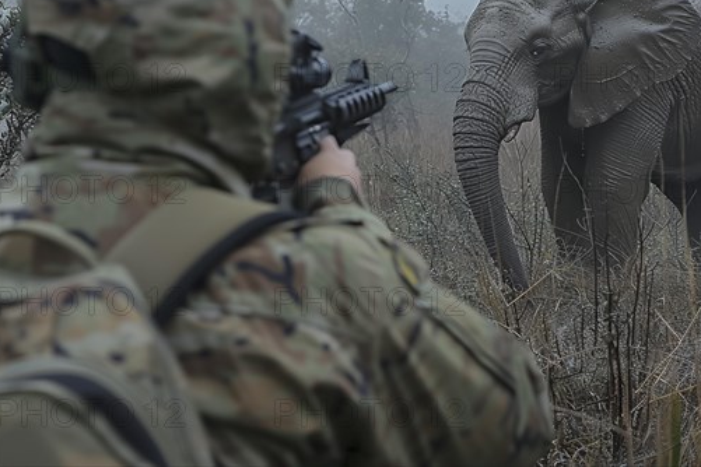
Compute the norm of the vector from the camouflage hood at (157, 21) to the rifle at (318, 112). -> Approximately 386 millimetres.
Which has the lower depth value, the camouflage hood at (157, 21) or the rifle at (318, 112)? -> The camouflage hood sits closer.
